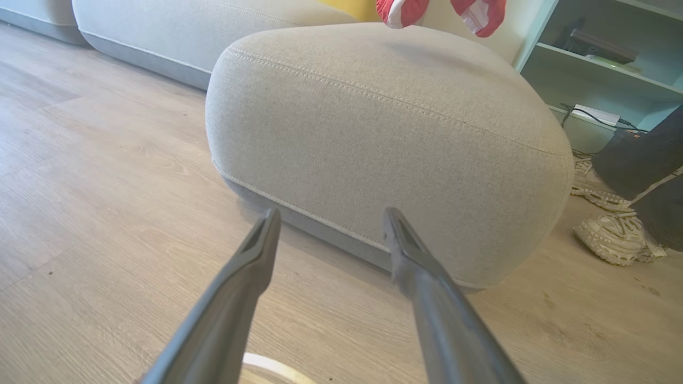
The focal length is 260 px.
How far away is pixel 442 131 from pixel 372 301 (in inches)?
13.14

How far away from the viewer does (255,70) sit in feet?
1.270

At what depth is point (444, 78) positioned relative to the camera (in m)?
0.358

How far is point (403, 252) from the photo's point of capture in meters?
0.081

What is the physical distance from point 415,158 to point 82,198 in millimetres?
681

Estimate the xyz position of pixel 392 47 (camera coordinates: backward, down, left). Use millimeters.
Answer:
(-427, -227, -87)

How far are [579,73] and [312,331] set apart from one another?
175.9 cm

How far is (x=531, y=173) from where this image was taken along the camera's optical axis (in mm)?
305

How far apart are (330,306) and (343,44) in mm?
442

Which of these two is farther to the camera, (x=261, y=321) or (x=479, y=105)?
(x=261, y=321)

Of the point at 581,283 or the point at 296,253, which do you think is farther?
the point at 581,283

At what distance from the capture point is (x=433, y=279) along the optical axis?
70mm

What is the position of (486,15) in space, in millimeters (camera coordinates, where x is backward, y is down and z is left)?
(-370, -247, -214)

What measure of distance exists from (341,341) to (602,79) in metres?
1.774

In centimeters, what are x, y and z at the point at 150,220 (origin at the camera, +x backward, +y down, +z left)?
(-53.2, 7.3, 38.8)

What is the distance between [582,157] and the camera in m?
1.347

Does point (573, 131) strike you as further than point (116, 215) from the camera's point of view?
Yes

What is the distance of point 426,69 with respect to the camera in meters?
0.373

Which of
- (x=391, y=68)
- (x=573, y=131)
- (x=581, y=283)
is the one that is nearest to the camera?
(x=391, y=68)

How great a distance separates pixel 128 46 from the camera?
1.026 m

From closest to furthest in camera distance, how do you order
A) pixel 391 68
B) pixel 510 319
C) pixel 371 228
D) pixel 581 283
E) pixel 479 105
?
1. pixel 479 105
2. pixel 391 68
3. pixel 371 228
4. pixel 510 319
5. pixel 581 283

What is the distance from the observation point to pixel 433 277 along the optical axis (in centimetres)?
7.1

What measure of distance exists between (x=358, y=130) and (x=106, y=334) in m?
0.463
